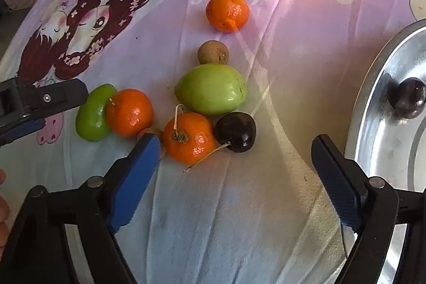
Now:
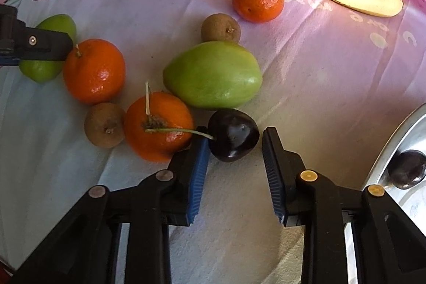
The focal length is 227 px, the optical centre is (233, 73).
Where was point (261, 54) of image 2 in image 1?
[246, 53]
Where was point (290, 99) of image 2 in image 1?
[278, 78]
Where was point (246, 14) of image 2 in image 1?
[223, 28]
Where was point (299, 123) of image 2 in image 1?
[291, 93]
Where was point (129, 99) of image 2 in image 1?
[162, 122]
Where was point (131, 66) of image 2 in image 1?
[156, 99]
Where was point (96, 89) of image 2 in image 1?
[134, 123]
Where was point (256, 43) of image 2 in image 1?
[240, 46]
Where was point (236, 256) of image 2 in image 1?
[271, 216]
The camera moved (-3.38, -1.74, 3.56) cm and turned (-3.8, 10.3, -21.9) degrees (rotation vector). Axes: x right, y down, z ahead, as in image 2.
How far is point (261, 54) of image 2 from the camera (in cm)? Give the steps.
In image 1: (246, 53)
Lens distortion: small
Without the rotation = (246, 53) rotated by (3.8, -10.3, 21.9) degrees = (215, 37)
Parallax in x = 215 - 261 = -46 px
Pixels from centre = 215 - 233 = -18 px
Depth = (focal length * move right - pixels from centre * move ahead) / parallax = (227 * (-3.38) - (-18) * 3.56) / (-46) = (-767.26 - (-64.08)) / (-46) = -703.18 / (-46) = 15.3 cm
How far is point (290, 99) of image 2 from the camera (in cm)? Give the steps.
In image 1: (278, 78)
Lens distortion: small
Without the rotation = (278, 78) rotated by (3.8, -10.3, 21.9) degrees = (235, 72)
Parallax in x = 235 - 290 = -55 px
Pixels from centre = 235 - 233 = 2 px
Depth = (focal length * move right - pixels from centre * move ahead) / parallax = (227 * (-3.38) - 2 * 3.56) / (-55) = (-767.26 - 7.12) / (-55) = -774.38 / (-55) = 14.1 cm
